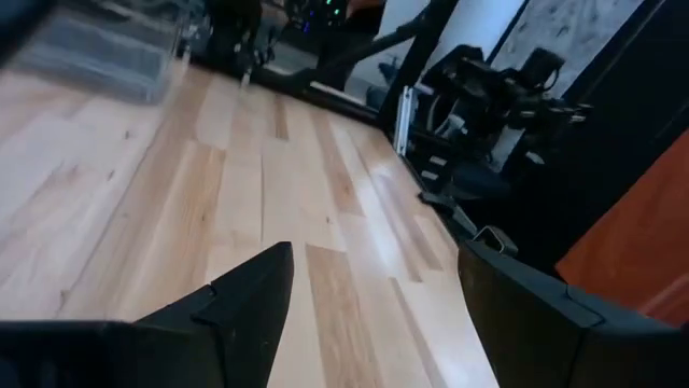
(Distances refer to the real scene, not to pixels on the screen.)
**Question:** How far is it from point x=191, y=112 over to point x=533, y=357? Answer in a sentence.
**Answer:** The Euclidean distance from point x=191, y=112 to point x=533, y=357 measures 0.497 m.

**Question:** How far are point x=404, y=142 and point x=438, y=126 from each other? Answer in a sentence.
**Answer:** distance from point x=404, y=142 to point x=438, y=126 is roughly 1.793 m

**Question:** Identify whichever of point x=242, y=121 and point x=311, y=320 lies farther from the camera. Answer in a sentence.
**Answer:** Out of point x=242, y=121 and point x=311, y=320, the one further from the camera is point x=242, y=121.

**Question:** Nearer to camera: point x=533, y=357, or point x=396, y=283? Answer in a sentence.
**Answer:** Between point x=533, y=357 and point x=396, y=283, the lens is nearest to point x=533, y=357.

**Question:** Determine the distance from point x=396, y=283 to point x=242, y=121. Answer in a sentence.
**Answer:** The Euclidean distance from point x=396, y=283 to point x=242, y=121 measures 0.333 m.

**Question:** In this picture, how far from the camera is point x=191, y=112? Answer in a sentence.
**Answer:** The z-distance from the camera to point x=191, y=112 is 0.473 m.

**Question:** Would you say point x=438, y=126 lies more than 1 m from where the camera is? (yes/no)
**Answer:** yes

